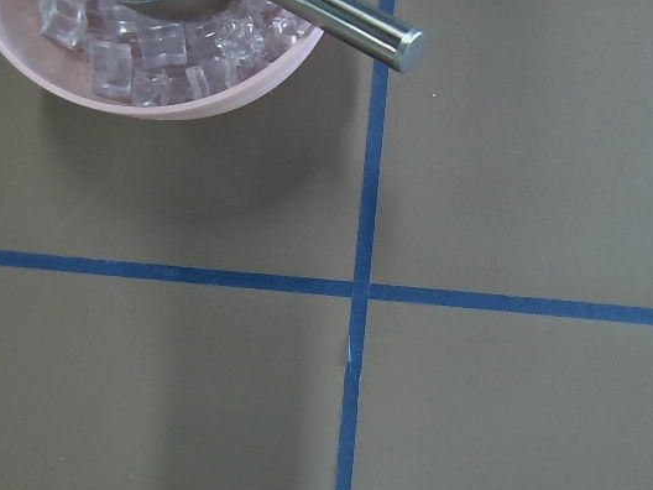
**Question:** Along the viewing direction, how far away is the point at (106, 332)? [cm]
**Answer:** 36.3

**Question:** What depth does the camera see the point at (329, 215) at? [cm]
**Answer:** 35.7

**Question:** In this photo, does the point at (468, 131) lie less than 20 centimetres from the point the shot was taken from?
**Answer:** No

**Question:** I'm wondering how far the point at (151, 123) is from the point at (1, 173). [cm]
**Answer:** 10.5

**Question:** Work out how far the point at (397, 206) is from the camera's viewpoint. [cm]
**Answer:** 35.5

**Question:** Estimate the real-world distance between the point at (402, 406) and the point at (106, 332). [cm]
**Answer:** 19.1

**Question:** Checking: how far is the point at (329, 215) from the point at (468, 131)? [cm]
**Answer:** 10.0

**Question:** What's the depth of the point at (1, 173) in this frame? [cm]
**Answer:** 37.3

